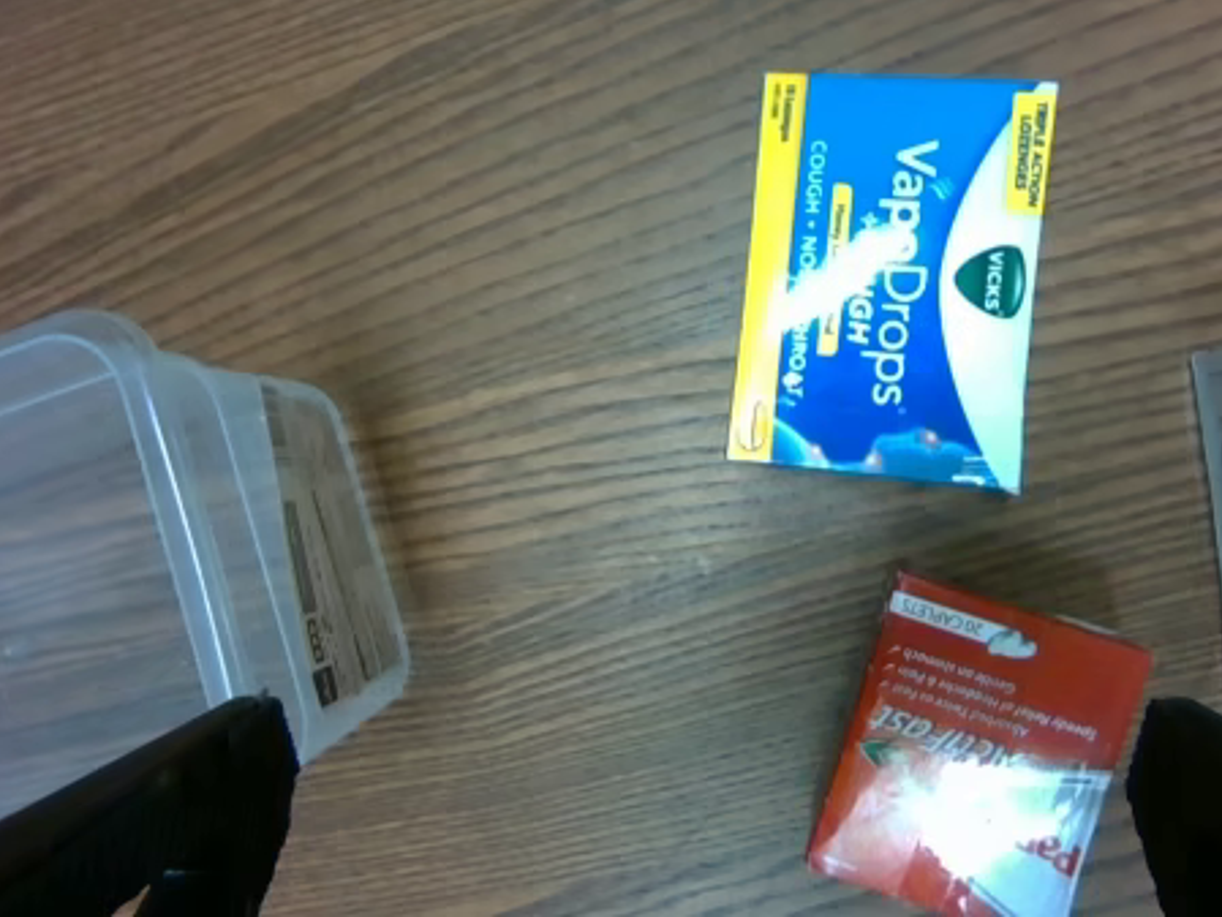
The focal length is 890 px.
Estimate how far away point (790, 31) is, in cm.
27.7
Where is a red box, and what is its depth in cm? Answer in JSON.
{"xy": [1000, 695], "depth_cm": 23.4}
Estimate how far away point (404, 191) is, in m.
0.296
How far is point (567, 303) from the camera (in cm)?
28.7
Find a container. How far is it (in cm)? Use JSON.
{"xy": [112, 567], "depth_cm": 31.2}
